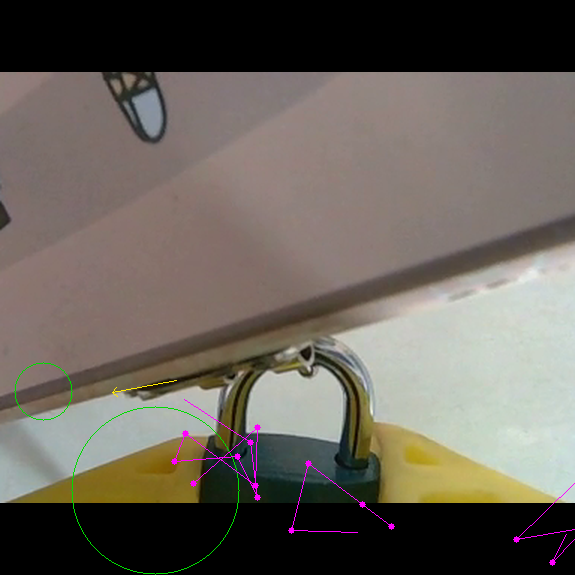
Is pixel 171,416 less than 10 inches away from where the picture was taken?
yes

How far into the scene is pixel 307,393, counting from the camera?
I'd estimate 5.9 inches.

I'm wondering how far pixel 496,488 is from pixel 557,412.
About 2.2 inches apart.

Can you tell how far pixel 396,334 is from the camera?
5.3 inches, roughly.

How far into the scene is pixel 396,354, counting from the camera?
5.4 inches or so.

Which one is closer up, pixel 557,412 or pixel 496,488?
The closer one is pixel 496,488.

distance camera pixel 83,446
Around 7.8 inches.

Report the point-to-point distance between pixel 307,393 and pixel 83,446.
I get 3.6 inches.

